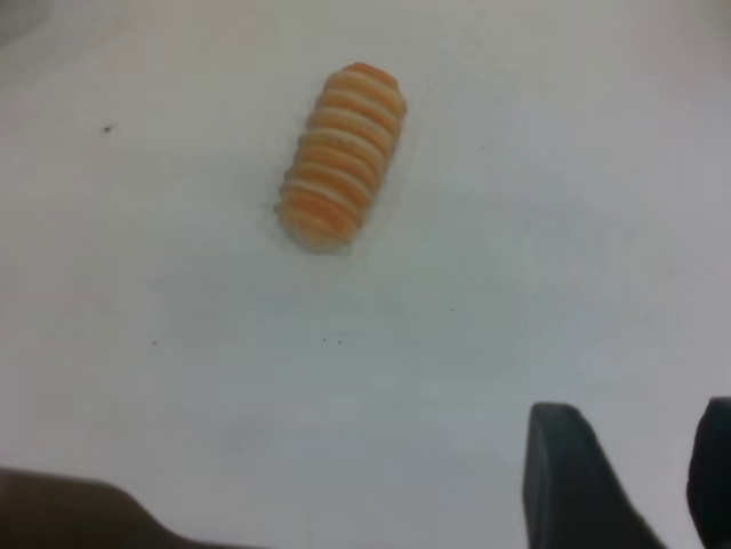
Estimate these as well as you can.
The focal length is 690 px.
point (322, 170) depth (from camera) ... 44.8 cm.
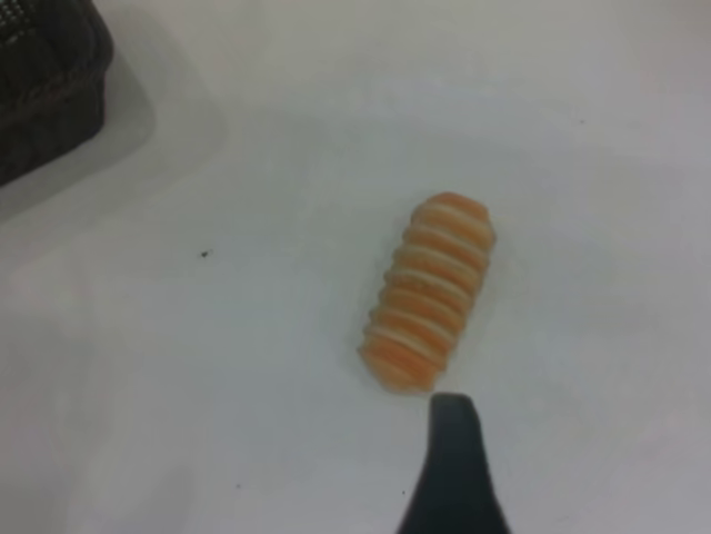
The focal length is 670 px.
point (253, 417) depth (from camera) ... 45.5 cm.
